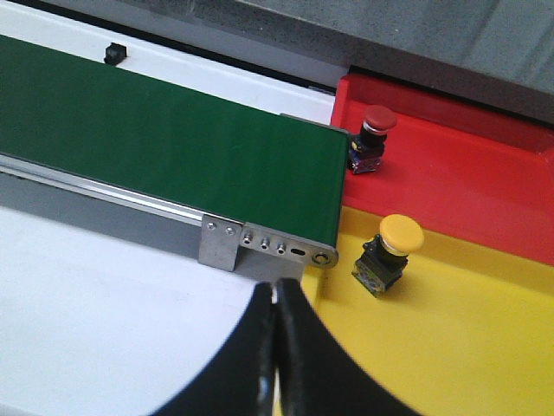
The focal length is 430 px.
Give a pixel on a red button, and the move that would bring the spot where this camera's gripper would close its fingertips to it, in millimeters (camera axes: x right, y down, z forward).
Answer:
[375,131], offset (106, -104, 344)

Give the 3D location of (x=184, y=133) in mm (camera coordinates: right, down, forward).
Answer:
(-83, -60, 397)

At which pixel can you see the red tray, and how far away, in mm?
(484,177), 544 mm

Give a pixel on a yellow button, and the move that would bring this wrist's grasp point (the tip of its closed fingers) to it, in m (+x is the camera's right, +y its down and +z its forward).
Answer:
(393, 248), offset (0.094, 0.009, 0.232)

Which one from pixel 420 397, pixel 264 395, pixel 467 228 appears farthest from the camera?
pixel 467 228

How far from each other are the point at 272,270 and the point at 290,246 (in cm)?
6.3

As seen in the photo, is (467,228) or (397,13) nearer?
(467,228)

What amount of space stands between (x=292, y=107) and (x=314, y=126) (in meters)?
0.15

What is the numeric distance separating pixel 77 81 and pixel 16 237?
0.16 metres

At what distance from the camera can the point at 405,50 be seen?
0.53m

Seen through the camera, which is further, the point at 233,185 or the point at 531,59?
the point at 531,59

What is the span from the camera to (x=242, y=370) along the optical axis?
0.07m

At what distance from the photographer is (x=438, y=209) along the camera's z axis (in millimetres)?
490

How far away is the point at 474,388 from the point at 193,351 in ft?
0.77

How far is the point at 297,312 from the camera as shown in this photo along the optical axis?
0.09 meters

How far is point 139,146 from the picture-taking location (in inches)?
14.73

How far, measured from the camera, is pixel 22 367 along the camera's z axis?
1.004ft

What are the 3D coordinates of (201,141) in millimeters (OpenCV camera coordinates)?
(-67, -52, 393)

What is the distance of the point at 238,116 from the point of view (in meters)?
0.43

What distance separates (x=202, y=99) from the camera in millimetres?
434
